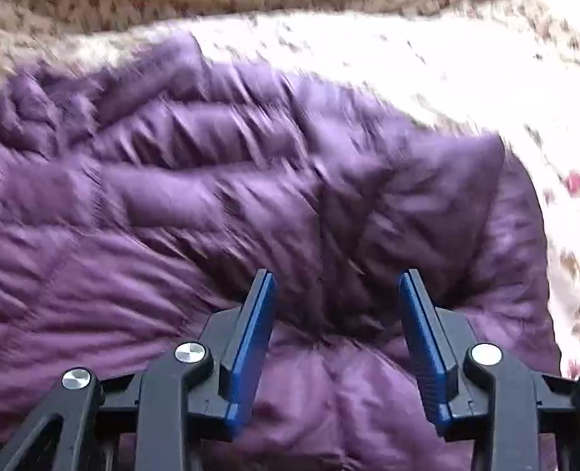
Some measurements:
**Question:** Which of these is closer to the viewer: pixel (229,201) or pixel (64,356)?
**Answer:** pixel (64,356)

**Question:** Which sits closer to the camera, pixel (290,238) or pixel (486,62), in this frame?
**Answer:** pixel (290,238)

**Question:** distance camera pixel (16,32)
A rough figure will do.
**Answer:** 19 in

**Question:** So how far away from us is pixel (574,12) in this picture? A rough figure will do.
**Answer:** 19 in

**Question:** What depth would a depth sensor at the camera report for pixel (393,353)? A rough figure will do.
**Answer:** 5 in

